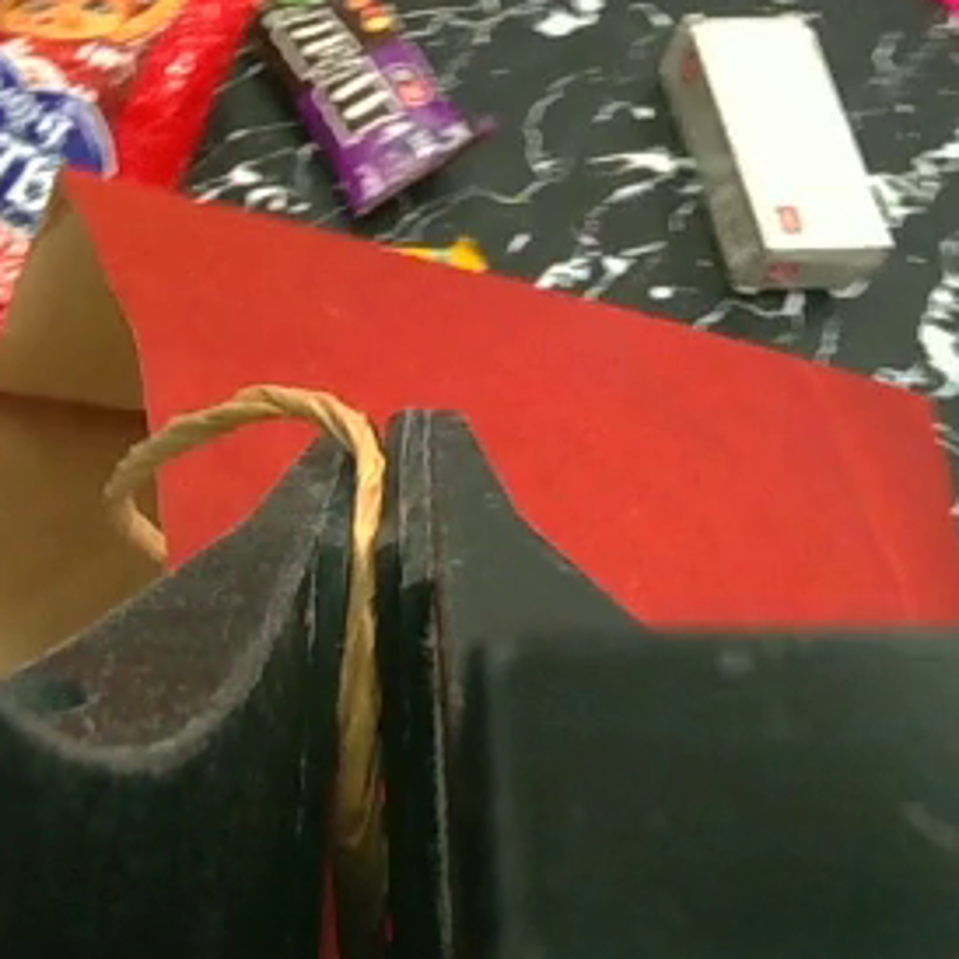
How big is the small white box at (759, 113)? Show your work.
True size ~ 11.9 cm
Edges: (727, 20), (819, 284)
Size in the image = sqrt((819 - 727)**2 + (284 - 20)**2) = 280 px
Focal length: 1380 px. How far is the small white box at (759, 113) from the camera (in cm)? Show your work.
Depth = focal length * true size / size in the image = 1380 * 11.9 / 280 = 58.6 cm
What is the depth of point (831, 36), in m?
0.640
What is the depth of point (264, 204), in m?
0.518
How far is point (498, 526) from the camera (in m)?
0.110
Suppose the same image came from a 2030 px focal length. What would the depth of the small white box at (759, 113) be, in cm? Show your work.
Depth = focal length * true size / size in the image = 2030 * 11.9 / 280 = 86.3 cm
